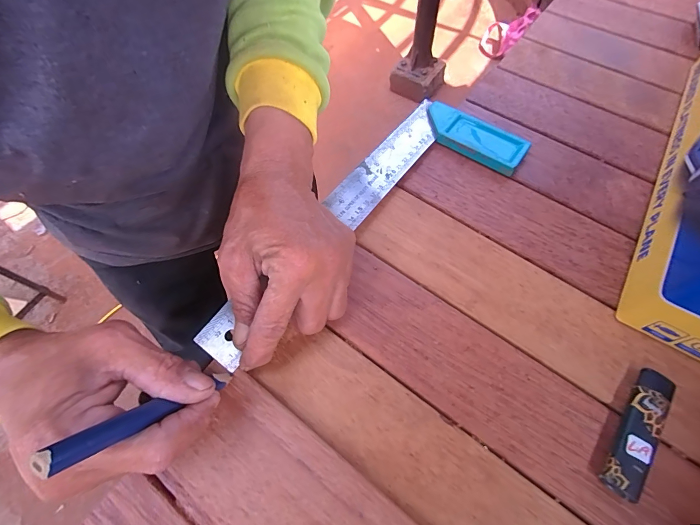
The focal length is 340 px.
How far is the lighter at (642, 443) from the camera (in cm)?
21.0
